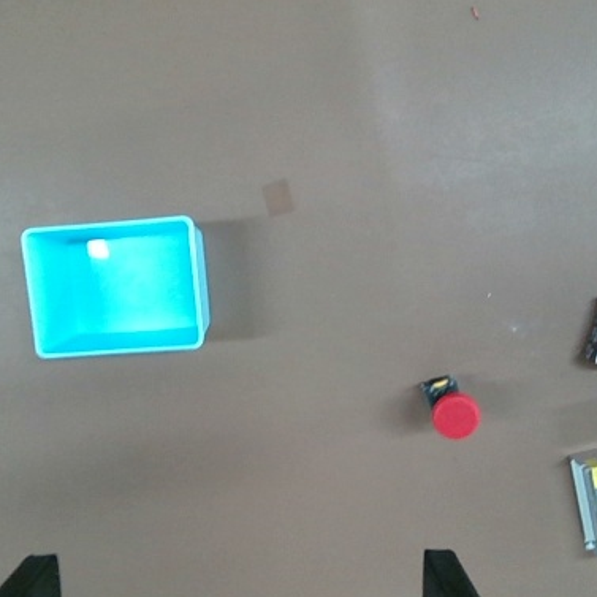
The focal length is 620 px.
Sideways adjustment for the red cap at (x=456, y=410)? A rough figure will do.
Right by 0.15 m.
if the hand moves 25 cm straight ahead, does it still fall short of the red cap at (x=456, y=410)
Yes.
